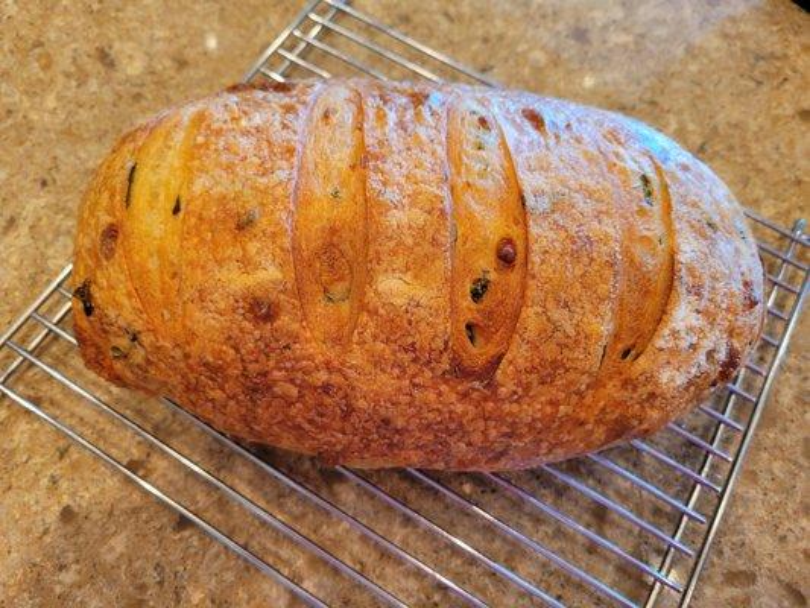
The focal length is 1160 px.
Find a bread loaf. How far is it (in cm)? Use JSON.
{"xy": [414, 274], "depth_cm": 44.1}
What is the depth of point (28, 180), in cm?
58.2
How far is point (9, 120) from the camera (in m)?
0.597
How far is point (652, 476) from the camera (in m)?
0.527
